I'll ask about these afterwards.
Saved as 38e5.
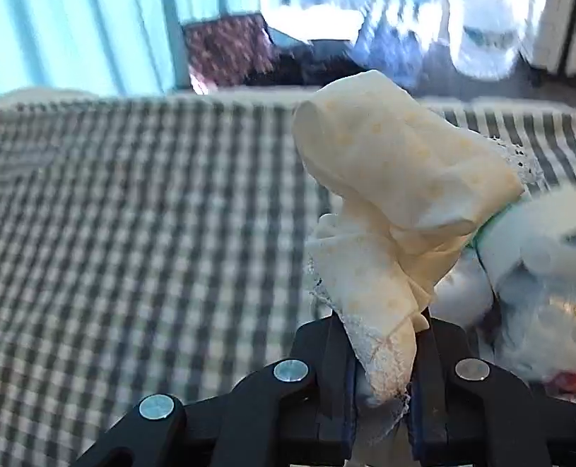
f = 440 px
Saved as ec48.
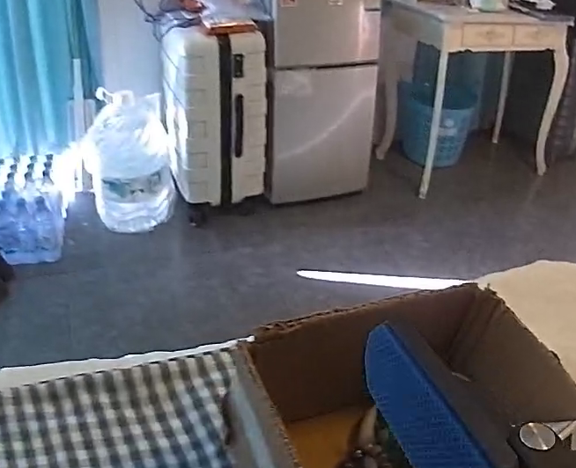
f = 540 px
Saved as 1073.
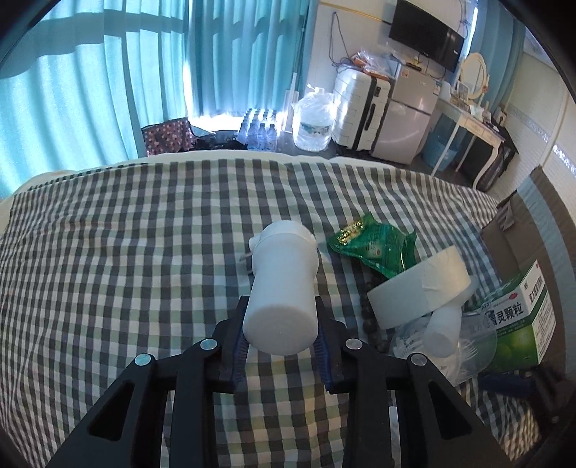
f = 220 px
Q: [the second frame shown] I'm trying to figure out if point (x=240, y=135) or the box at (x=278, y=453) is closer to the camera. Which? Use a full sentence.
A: Comparing point (x=240, y=135) with the box at (x=278, y=453), the nearer to the camera is the box at (x=278, y=453).
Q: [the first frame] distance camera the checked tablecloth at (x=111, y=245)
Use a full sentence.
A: The checked tablecloth at (x=111, y=245) is at a depth of 13.1in.
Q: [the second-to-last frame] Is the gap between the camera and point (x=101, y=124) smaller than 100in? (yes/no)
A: yes
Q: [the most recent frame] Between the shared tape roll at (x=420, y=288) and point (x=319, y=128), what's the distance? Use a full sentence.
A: distance from the shared tape roll at (x=420, y=288) to point (x=319, y=128) is roughly 58.0in
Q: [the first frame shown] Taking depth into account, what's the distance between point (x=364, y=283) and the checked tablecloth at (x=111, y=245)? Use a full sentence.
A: The actual distance between point (x=364, y=283) and the checked tablecloth at (x=111, y=245) is close to 11.7in.
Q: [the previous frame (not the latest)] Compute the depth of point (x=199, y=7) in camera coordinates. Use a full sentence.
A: The camera depth at point (x=199, y=7) is 63.2in.
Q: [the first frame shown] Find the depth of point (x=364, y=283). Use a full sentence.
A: Judging by eye, point (x=364, y=283) is 3.2in from the camera.
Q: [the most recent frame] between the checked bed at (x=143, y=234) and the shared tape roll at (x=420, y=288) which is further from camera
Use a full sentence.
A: Between the checked bed at (x=143, y=234) and the shared tape roll at (x=420, y=288), the more distant from the lens is the checked bed.
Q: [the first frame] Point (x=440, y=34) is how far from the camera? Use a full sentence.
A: The camera sees point (x=440, y=34) at a depth of 65.0in.
